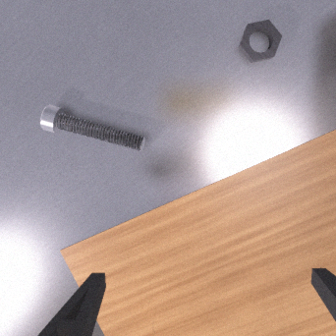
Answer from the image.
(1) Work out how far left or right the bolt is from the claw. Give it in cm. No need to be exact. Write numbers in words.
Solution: Left: five centimetres
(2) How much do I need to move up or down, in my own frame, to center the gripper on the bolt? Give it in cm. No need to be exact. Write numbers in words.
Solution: Up: four centimetres
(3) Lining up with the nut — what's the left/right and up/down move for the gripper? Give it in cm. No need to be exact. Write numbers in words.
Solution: Right: three centimetres, up: eight centimetres
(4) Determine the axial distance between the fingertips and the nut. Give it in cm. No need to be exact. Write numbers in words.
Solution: Seven centimetres
